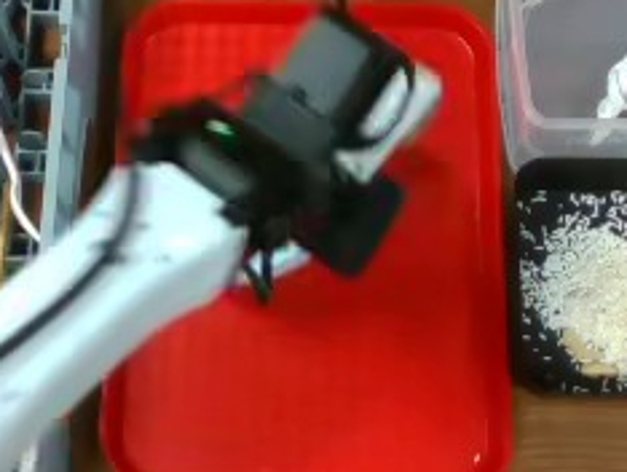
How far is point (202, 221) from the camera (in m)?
0.528
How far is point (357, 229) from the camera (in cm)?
72.2
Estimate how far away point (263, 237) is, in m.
0.568
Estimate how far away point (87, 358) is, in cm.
48.4
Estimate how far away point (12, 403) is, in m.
0.458
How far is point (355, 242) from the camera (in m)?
0.722
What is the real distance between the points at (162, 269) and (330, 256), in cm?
23.3
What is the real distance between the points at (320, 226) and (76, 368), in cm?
23.8
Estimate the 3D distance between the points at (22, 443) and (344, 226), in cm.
30.5
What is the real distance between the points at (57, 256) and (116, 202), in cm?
4.0
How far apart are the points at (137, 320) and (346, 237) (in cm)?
24.1
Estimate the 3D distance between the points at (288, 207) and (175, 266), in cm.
7.3
